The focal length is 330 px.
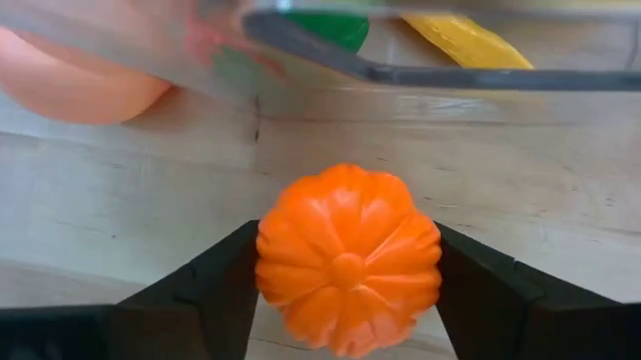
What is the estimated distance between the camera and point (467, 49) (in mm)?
101

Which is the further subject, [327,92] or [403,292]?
[327,92]

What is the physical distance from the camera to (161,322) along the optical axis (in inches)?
1.80

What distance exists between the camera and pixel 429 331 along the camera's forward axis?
110 millimetres

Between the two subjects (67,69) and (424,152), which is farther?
(424,152)

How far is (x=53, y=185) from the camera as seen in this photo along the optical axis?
116mm

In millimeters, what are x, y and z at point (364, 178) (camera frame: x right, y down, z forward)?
(12, 0, 87)

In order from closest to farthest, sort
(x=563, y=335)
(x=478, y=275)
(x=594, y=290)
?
(x=563, y=335), (x=478, y=275), (x=594, y=290)

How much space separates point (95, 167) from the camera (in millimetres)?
116

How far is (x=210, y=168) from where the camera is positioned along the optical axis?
11.3cm

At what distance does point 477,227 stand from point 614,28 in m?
0.079

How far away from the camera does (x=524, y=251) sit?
10.9 cm

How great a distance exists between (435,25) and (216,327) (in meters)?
0.100

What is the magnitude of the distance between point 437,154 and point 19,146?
14.8 centimetres

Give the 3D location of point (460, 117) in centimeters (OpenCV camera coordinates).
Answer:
(4.7, -2.1, 11.0)

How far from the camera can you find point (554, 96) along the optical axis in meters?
0.108

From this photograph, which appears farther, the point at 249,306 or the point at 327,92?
the point at 327,92

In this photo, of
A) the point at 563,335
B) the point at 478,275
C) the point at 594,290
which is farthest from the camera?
the point at 594,290

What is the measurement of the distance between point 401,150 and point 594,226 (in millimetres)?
69

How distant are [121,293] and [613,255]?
6.66 inches

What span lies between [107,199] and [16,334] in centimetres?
9.3

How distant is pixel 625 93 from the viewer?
107mm

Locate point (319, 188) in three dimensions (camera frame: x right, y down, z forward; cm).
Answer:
(0.0, 0.2, 8.5)
